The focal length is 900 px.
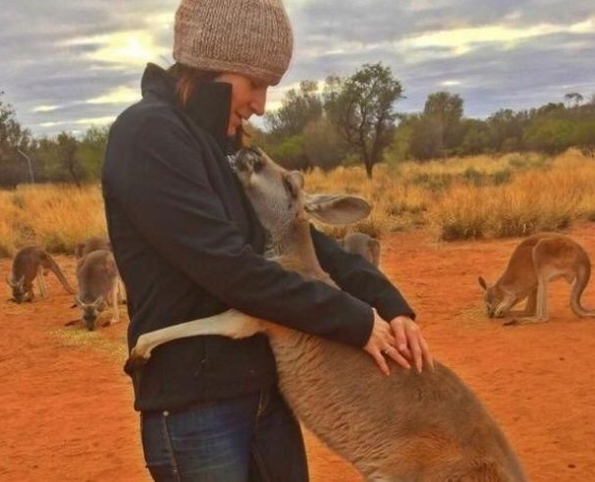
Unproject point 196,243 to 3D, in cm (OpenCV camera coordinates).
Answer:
(-28, 1, 248)

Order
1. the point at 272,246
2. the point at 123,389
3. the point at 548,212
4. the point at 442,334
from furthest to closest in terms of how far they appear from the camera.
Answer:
the point at 548,212 > the point at 442,334 > the point at 123,389 > the point at 272,246

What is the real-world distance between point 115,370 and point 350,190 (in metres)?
20.8

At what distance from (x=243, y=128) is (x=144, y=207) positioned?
73 centimetres

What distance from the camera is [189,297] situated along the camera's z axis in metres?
2.67

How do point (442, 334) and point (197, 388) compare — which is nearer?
point (197, 388)

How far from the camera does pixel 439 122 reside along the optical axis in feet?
201

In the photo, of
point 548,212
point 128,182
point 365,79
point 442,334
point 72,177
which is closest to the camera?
point 128,182

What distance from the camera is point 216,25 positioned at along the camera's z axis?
268 centimetres

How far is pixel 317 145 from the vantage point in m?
47.6

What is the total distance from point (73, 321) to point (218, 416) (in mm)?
9976

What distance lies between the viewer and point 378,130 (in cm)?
3834

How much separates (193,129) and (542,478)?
428 centimetres

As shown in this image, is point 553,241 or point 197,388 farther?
point 553,241

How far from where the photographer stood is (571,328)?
10.1 m

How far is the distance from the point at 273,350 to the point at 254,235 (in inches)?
15.3

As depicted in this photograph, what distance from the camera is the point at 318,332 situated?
8.79 ft

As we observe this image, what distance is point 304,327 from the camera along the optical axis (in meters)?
2.64

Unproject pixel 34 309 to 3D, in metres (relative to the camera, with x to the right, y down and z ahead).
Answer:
(-3.97, 1.04, 13.55)

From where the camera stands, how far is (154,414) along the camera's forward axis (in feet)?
8.75

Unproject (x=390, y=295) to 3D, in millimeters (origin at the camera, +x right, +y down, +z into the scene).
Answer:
(323, 191, 3119)

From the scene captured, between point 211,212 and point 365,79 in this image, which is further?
point 365,79

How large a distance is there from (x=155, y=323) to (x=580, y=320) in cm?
867
